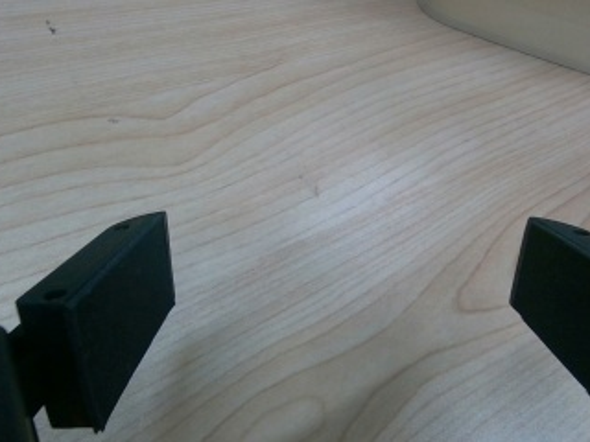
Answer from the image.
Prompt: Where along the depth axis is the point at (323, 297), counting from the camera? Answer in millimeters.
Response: 125 mm

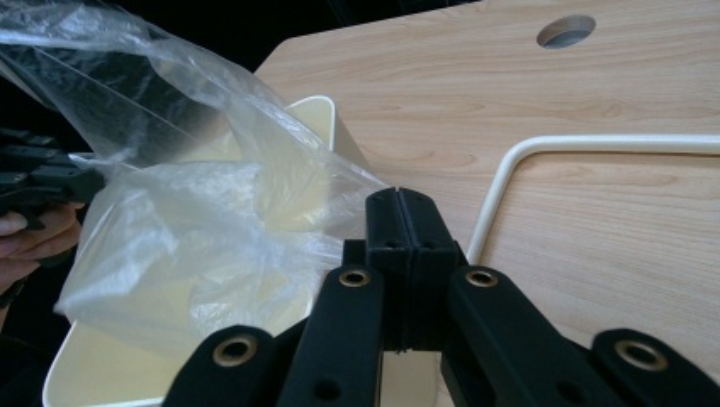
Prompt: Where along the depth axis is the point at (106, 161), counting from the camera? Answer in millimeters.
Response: 230 mm

